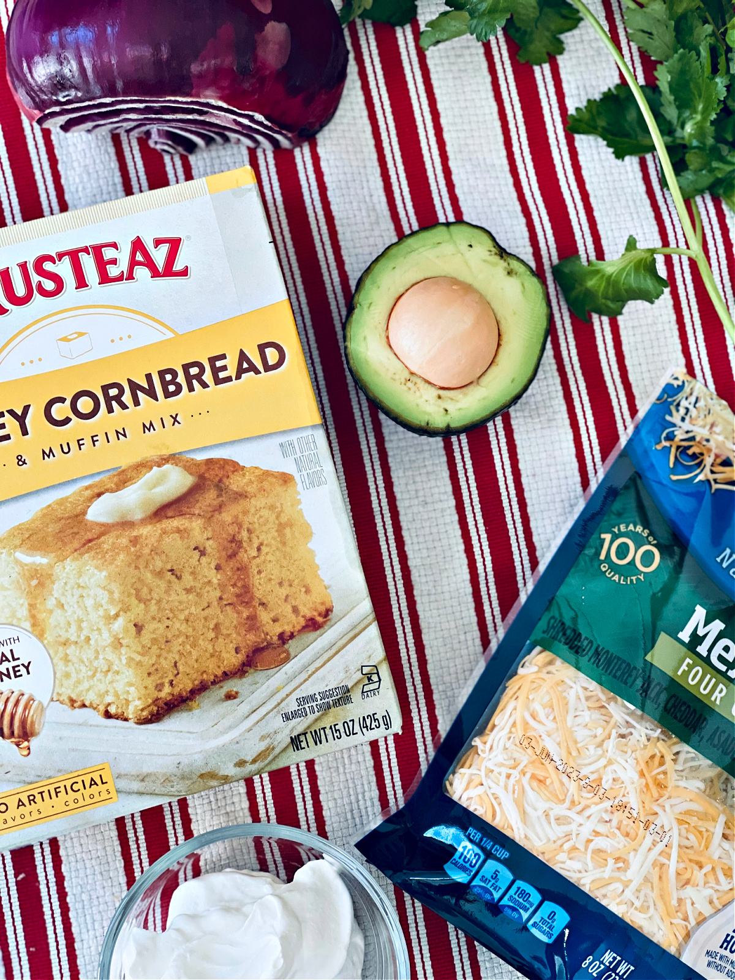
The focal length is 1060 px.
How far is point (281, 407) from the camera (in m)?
0.347
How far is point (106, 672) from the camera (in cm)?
34.0
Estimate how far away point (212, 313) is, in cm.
34.6
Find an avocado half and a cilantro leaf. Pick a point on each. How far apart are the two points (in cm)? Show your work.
Avocado half: at (506, 306), depth ≈ 35.8 cm
Cilantro leaf: at (610, 282), depth ≈ 37.7 cm
Offset in the image plane ≈ 4.1 cm
Depth offset = 37.7 - 35.8 = 1.9 cm
Straight-line distance = sqrt(offset in the image plane^2 + depth offset^2) = sqrt(4.1^2 + 1.9^2) = 4.5 cm
